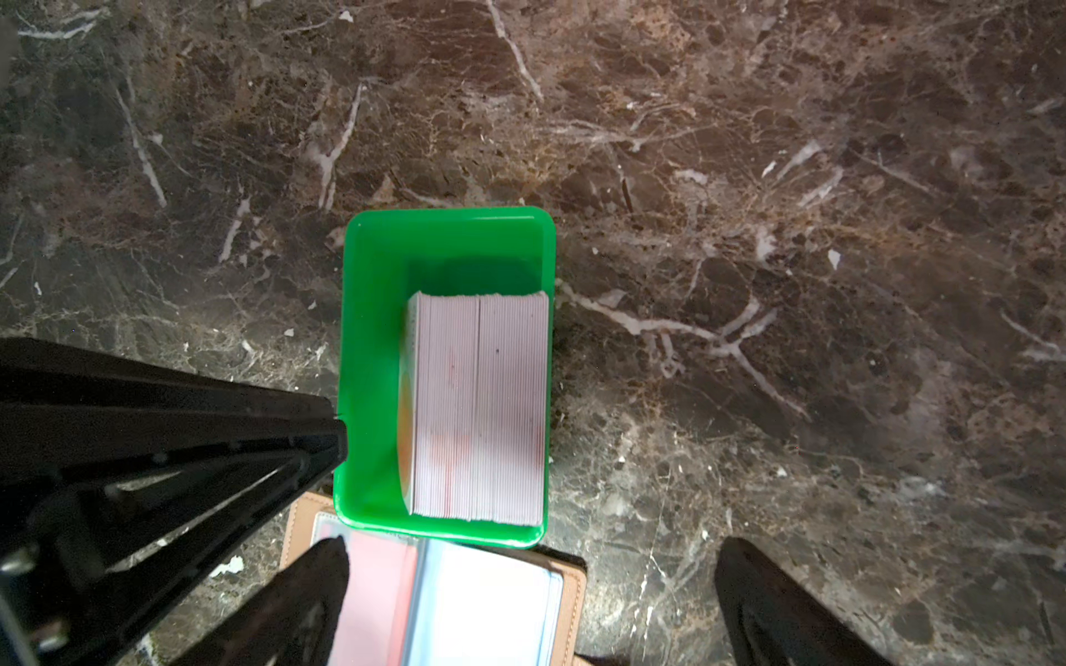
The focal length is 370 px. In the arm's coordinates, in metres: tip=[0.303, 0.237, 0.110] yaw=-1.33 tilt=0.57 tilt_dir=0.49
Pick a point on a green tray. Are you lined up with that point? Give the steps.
Green tray: at (475, 251)
Where the gripper would land: (551, 492)
Error right in the image ≈ -0.040 m
Error up in the image ≈ 0.100 m
Image right, in the arm's axes = (cos(yaw), sin(yaw)) = (cos(-1.33), sin(-1.33)) = (0.238, -0.971)
Image up, in the arm's axes = (-sin(yaw), cos(yaw)) = (0.971, 0.238)
Move = error right · image right + error up · image up = -0.040 · (0.238, -0.971) + 0.100 · (0.971, 0.238) = (0.088, 0.063) m
New position = tip + move = (0.303, 0.237) + (0.088, 0.063) = (0.391, 0.300) m
Length of the move = √(0.088² + 0.063²) = 0.108 m
Lined up (within 0.02 m)? 0.108 ≥ 0.02, so no
